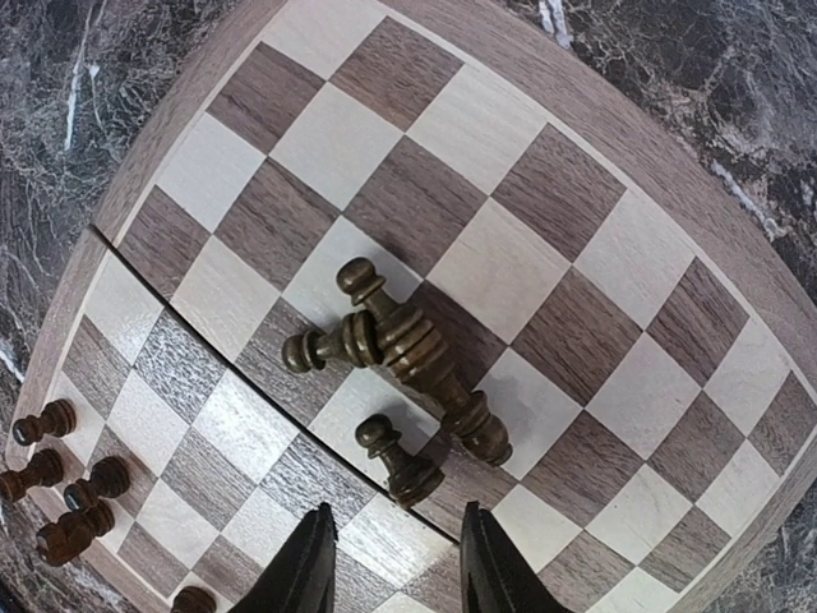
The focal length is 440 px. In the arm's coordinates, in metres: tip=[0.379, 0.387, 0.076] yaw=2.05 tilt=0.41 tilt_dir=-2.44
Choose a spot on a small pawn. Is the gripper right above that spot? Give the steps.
Small pawn: pixel (415, 478)
Where the gripper would land: (405, 493)
Error right in the picture ≈ 0.003 m
Error up in the picture ≈ 0.004 m
Picture right, in the arm's axes = (cos(yaw), sin(yaw)) = (cos(2.05), sin(2.05)) = (-0.461, 0.887)
Picture up, in the arm's axes = (-sin(yaw), cos(yaw)) = (-0.887, -0.461)
Move = error right × picture right + error up × picture up = 0.003 × (-0.461, 0.887) + 0.004 × (-0.887, -0.461) = (-0.005, 0.001) m
New position = tip + move = (0.379, 0.387) + (-0.005, 0.001) = (0.374, 0.388) m
Distance to move = √((-0.005)² + 0.001²) = 0.005 m
Lined up (within 0.02 m)? 0.005 < 0.02, so yes
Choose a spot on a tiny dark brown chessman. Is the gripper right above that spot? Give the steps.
Tiny dark brown chessman: pixel (58, 418)
Where the gripper would land: (405, 493)
Error right in the picture ≈ -0.138 m
Error up in the picture ≈ 0.008 m
Picture right, in the arm's axes = (cos(yaw), sin(yaw)) = (cos(2.05), sin(2.05)) = (-0.461, 0.887)
Picture up, in the arm's axes = (-sin(yaw), cos(yaw)) = (-0.887, -0.461)
Move = error right × picture right + error up × picture up = -0.138 × (-0.461, 0.887) + 0.008 × (-0.887, -0.461) = (0.057, -0.126) m
New position = tip + move = (0.379, 0.387) + (0.057, -0.126) = (0.436, 0.261) m
Distance to move = √(0.057² + (-0.126)²) = 0.138 m
Lined up (within 0.02 m)? 0.138 ≥ 0.02, so no
